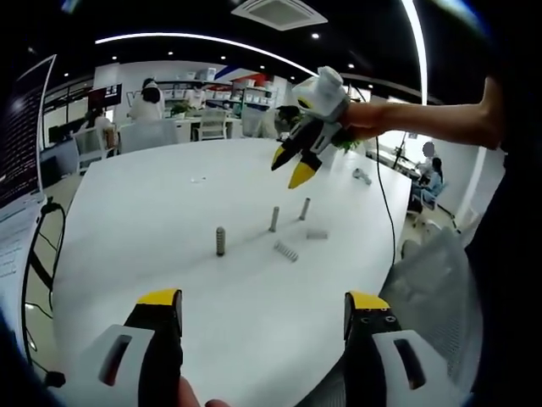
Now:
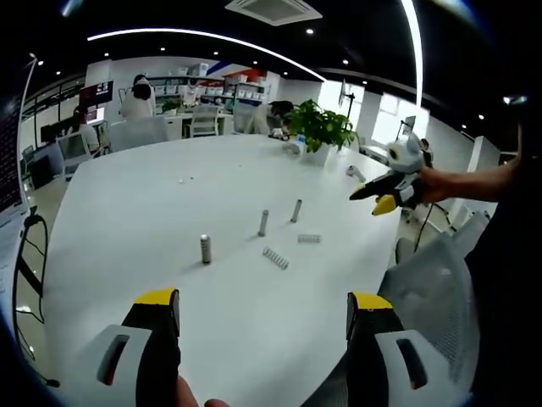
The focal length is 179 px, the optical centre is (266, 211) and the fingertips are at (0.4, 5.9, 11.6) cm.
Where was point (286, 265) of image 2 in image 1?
[296, 258]
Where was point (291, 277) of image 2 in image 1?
[299, 271]
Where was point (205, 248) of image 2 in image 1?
[220, 239]
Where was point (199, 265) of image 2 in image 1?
[212, 257]
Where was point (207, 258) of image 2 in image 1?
[221, 250]
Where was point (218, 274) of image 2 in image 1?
[230, 266]
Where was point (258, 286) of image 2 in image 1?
[269, 277]
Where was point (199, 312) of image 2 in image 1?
[211, 300]
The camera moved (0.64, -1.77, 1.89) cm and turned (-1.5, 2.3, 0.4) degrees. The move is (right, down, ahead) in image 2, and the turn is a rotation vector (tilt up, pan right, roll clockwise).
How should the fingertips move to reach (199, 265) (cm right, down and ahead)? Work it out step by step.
In image 1: (212, 257)
Lens distortion: too large to triangulate
Depth ~ 27.8 cm
Right of the camera ~ -11.3 cm
Down from the camera ~ 9.1 cm
From the fingertips = (right, down, depth) - fingertips = (-11.3, 9.1, 27.8) - (0.4, 5.9, 11.6) = (-11.7, 3.2, 16.2) cm
Would the fingertips close on that exact spot? no
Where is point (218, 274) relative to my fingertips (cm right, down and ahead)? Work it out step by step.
In image 1: (230, 266)
Lens distortion: too large to triangulate
Depth ~ 27.3 cm
Right of the camera ~ -7.7 cm
Down from the camera ~ 10.2 cm
From the fingertips = (right, down, depth) - fingertips = (-7.7, 10.2, 27.3) - (0.4, 5.9, 11.6) = (-8.1, 4.3, 15.7) cm
Would the fingertips close on that exact spot? no
